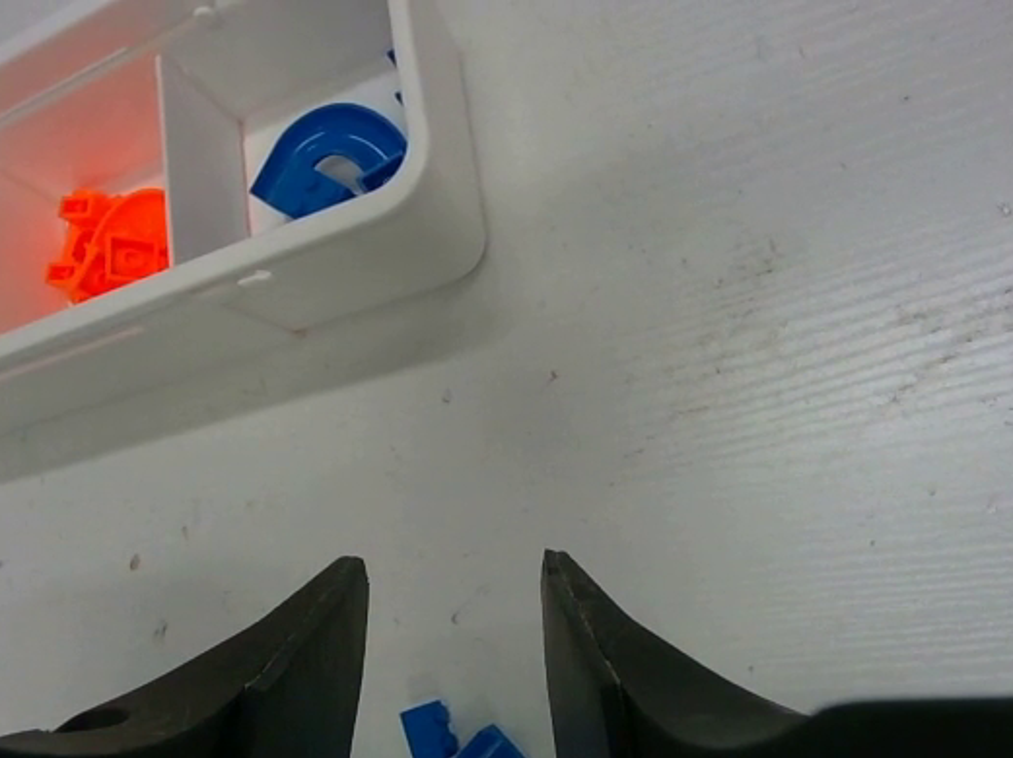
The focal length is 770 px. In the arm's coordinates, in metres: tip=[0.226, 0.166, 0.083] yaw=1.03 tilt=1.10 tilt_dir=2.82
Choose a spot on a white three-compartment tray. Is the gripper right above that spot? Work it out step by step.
White three-compartment tray: pixel (123, 96)
Where the gripper would land: (559, 581)
Error right in the picture ~ -0.125 m
Error up in the picture ~ 0.155 m
Picture right, in the arm's axes = (cos(yaw), sin(yaw)) = (cos(1.03), sin(1.03)) = (0.515, 0.857)
Picture up, in the arm's axes = (-sin(yaw), cos(yaw)) = (-0.857, 0.515)
Move = error right * picture right + error up * picture up = -0.125 * (0.515, 0.857) + 0.155 * (-0.857, 0.515) = (-0.197, -0.027) m
Goal = tip + move = (0.226, 0.166) + (-0.197, -0.027) = (0.029, 0.139) m
Distance to move = sqrt((-0.197)**2 + (-0.027)**2) = 0.199 m
Lined up (within 0.02 m)? 0.199 >= 0.02, so no
